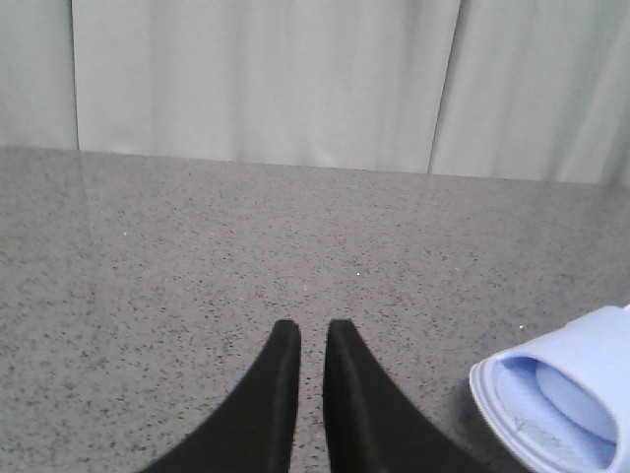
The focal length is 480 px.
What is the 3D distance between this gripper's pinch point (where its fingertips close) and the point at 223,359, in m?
0.200

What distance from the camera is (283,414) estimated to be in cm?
7.5

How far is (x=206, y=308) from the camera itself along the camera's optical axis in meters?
0.342

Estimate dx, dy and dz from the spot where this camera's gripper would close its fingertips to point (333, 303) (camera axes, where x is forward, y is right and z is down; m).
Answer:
(0.249, 0.014, 0.032)

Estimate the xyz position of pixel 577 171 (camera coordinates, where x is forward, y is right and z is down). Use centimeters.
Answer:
(68.4, 36.6, -6.3)

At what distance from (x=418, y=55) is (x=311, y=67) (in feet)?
0.422

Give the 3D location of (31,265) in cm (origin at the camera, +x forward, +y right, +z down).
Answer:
(36.4, -21.1, 3.6)

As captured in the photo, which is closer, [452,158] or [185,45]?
[185,45]

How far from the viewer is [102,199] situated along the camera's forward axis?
1.547 feet

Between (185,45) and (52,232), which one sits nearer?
(52,232)

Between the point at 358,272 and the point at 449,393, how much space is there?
0.135m

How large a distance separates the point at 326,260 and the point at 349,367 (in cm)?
32.9

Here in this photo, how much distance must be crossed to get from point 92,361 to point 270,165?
362 millimetres

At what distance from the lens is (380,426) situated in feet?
0.239

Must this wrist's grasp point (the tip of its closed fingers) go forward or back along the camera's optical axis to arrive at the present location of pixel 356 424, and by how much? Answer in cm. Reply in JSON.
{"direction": "back", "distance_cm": 4.3}

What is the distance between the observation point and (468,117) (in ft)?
2.039

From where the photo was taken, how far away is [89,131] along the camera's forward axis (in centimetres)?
56.2

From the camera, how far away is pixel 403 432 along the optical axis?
0.072m

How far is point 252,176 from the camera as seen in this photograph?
1.867 ft

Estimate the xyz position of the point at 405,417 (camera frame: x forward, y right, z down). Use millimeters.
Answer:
(76, 14, 31)

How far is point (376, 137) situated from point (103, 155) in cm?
33.3

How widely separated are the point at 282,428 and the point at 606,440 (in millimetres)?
239

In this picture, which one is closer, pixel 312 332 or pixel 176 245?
pixel 312 332

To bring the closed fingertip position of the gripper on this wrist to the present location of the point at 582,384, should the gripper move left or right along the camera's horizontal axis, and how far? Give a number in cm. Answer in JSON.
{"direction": "right", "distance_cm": 13.1}

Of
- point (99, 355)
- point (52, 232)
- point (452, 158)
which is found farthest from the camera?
point (452, 158)

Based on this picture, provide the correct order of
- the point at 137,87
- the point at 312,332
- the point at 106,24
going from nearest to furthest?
1. the point at 312,332
2. the point at 106,24
3. the point at 137,87

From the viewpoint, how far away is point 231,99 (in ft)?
1.894
